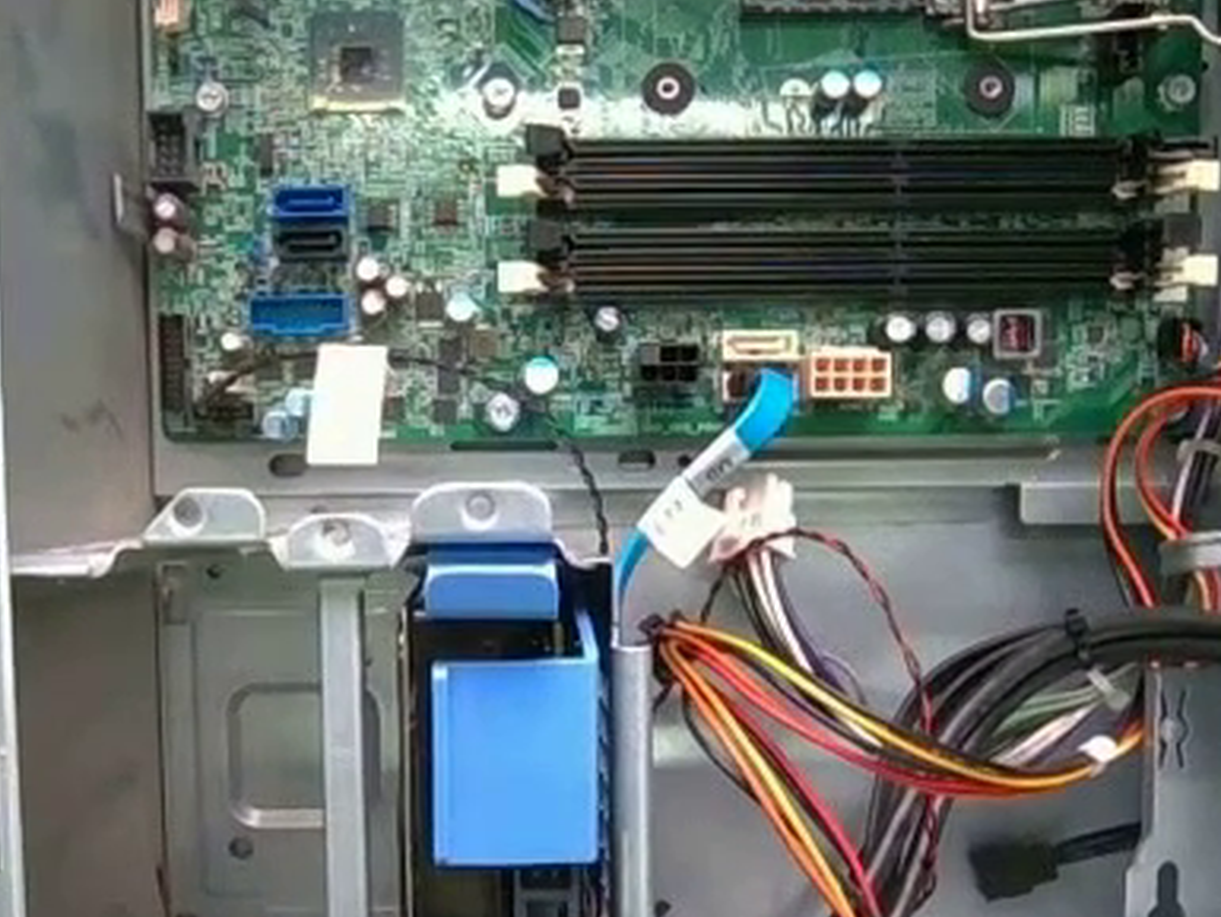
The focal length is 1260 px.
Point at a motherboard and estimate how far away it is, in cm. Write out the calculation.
Pixel: (588, 106)
Endpoints: (150, 125), (1197, 125)
Size in the image = 1197 - 150 = 1047 px
Physical size: about 24.4 cm
Distance from the camera = focal length * physical size / size in the image = 1260 * 24.4 / 1047 = 29.4 cm
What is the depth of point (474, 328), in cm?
29.3
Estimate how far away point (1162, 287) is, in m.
0.292
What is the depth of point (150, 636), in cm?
30.5
